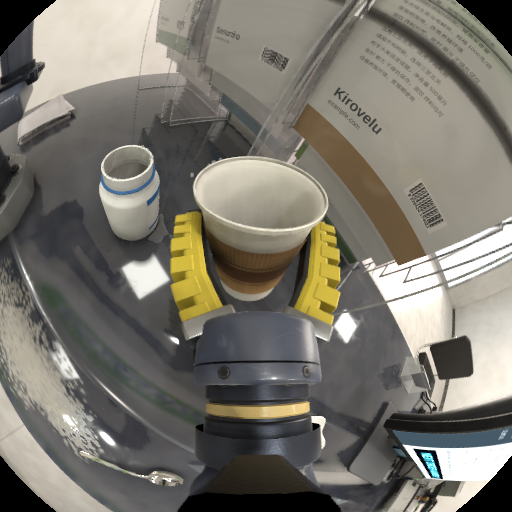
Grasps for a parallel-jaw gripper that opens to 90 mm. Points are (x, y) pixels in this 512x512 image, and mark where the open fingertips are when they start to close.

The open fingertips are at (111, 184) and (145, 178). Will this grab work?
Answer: No

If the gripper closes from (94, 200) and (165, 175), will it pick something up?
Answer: Yes

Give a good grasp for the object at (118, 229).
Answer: [[90, 190], [166, 174]]

